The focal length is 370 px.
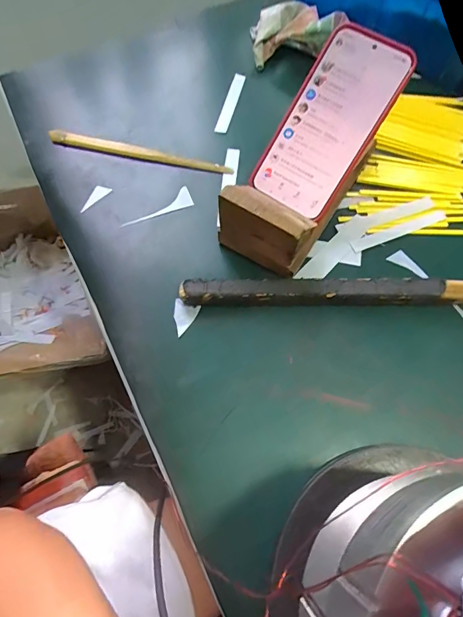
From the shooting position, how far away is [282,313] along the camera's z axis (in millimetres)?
338

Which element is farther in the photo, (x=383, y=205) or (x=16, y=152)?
(x=16, y=152)

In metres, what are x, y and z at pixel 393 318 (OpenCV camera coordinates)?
(0.146, 0.009, 0.336)

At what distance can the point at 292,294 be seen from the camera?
0.328m

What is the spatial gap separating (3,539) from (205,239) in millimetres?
281

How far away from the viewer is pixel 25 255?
3.036 feet

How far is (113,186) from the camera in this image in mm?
399

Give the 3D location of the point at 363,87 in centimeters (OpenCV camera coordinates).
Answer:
(12.0, -20.0, 33.7)

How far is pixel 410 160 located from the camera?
425 millimetres

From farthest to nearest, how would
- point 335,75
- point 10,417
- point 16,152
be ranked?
point 10,417, point 16,152, point 335,75

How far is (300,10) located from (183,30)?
0.879 feet

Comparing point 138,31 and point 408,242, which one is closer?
point 408,242

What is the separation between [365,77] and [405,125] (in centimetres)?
13.4

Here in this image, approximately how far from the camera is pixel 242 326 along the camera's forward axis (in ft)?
1.098

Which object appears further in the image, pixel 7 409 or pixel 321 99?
pixel 7 409

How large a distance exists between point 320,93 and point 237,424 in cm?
30.9

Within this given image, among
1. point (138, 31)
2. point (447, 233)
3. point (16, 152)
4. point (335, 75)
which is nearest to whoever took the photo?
point (335, 75)

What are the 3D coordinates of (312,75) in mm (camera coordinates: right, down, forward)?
(75, -217, 348)

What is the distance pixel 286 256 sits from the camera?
330 millimetres

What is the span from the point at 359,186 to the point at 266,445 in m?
0.292

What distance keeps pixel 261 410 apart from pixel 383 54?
0.330 meters

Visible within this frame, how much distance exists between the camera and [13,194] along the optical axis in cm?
78.4

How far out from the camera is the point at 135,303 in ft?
1.131
